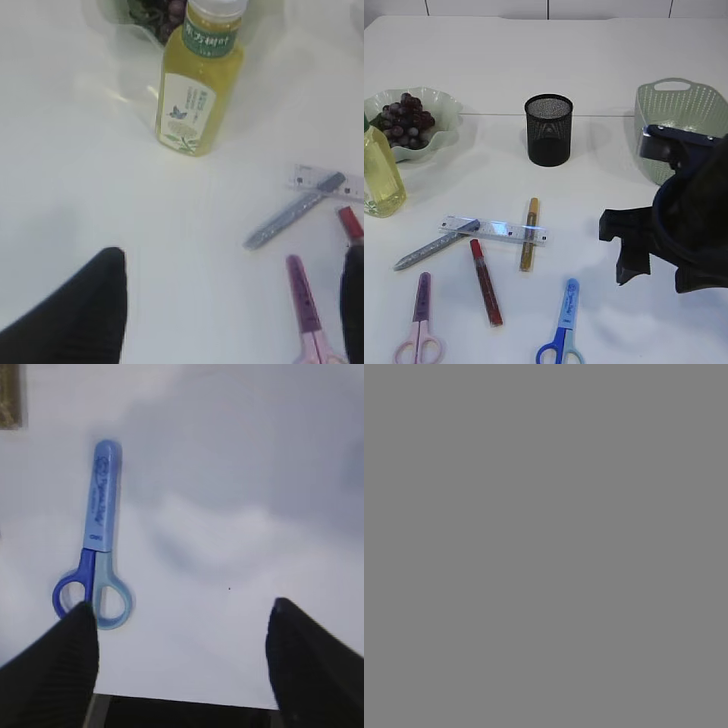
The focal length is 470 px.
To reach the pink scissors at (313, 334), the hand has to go right.
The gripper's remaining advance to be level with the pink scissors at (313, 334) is 229 millimetres.
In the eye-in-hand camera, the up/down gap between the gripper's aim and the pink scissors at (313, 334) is 222 millimetres down.
